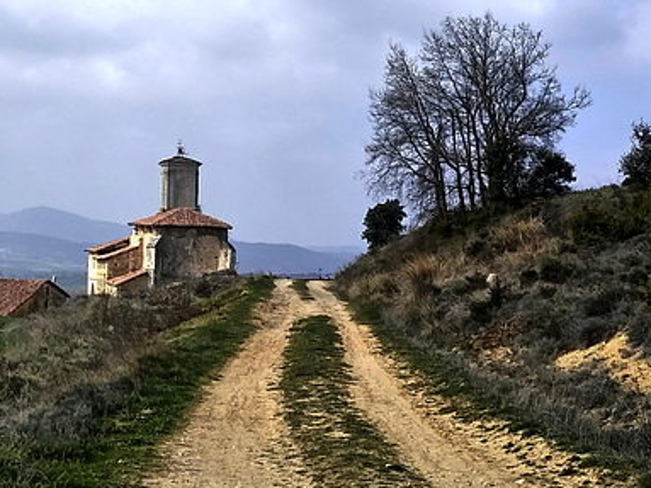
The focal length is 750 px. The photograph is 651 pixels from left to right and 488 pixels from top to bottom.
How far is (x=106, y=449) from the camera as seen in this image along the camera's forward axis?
8646mm

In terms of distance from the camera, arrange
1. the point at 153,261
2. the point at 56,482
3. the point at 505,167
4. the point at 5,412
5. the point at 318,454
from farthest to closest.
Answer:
1. the point at 153,261
2. the point at 505,167
3. the point at 5,412
4. the point at 318,454
5. the point at 56,482

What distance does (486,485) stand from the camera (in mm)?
7286

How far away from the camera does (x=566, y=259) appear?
823 inches

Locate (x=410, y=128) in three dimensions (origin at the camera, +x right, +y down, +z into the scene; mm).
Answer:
(4686, -6351, 41265)

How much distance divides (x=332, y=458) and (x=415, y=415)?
3.00 metres

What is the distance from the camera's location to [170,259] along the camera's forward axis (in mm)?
47108

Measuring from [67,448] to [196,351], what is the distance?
8.65 meters

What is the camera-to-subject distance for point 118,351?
15.0m

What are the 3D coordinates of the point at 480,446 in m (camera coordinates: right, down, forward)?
(1.89, 2.47, 9.03)

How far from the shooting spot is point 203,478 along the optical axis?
7.55m

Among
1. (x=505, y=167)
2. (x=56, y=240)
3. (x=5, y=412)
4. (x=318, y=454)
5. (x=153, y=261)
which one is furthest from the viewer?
(x=153, y=261)

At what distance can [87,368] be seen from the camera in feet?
46.0

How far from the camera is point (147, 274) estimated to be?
46.0 meters

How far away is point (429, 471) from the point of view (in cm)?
781

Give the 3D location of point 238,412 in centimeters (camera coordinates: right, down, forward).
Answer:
(-125, 246, 1113)

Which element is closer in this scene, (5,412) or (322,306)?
(5,412)

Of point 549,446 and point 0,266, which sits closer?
point 549,446

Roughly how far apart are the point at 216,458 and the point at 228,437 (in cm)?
101

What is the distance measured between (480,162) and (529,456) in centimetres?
3366

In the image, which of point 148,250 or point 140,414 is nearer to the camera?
point 140,414

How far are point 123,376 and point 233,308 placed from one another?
43.4ft

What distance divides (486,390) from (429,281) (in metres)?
13.4
